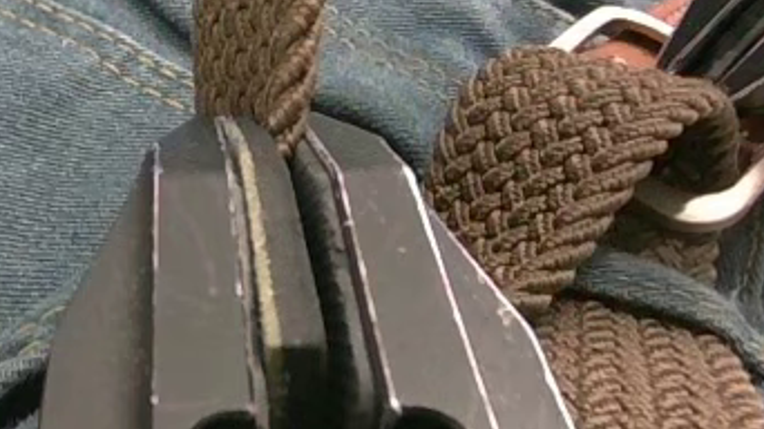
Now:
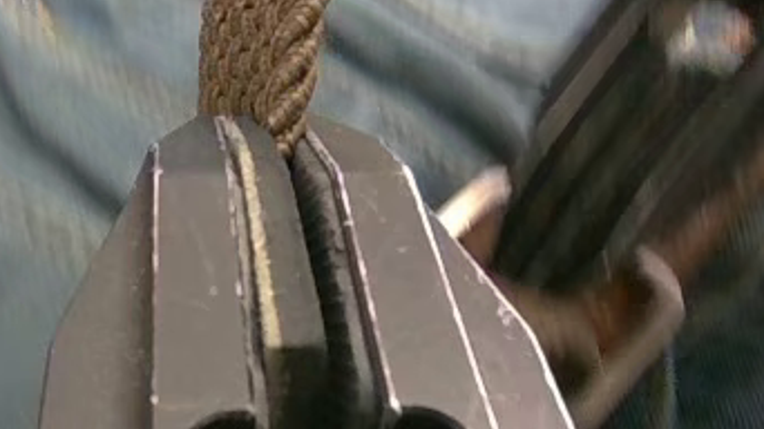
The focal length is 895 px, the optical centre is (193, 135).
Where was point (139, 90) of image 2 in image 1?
out of view
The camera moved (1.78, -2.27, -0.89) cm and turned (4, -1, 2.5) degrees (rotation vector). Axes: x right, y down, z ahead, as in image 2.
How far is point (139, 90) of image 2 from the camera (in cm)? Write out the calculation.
Match in image 1: out of view, so can't triangulate
Depth by eye ≈ 21.4 cm
